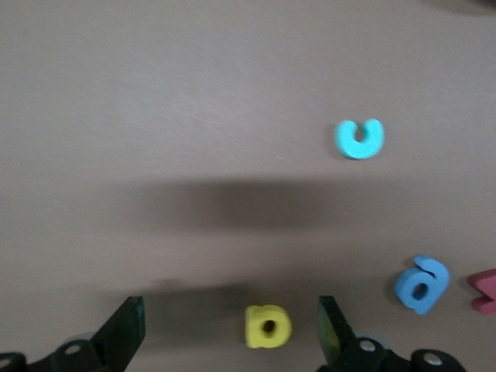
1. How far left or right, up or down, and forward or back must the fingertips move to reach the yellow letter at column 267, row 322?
right by 0.8in; down by 0.9in; forward by 0.8in
